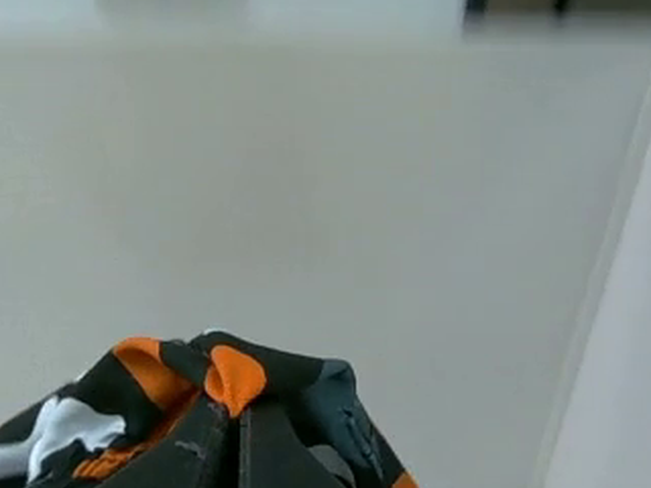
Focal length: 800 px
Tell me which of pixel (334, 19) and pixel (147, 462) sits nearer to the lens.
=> Pixel (147, 462), it seems.
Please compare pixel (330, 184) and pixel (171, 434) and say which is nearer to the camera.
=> Pixel (171, 434), I think.
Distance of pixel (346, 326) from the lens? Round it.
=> 0.60 metres from the camera.
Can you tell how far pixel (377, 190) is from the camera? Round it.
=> The camera is 0.55 metres from pixel (377, 190).
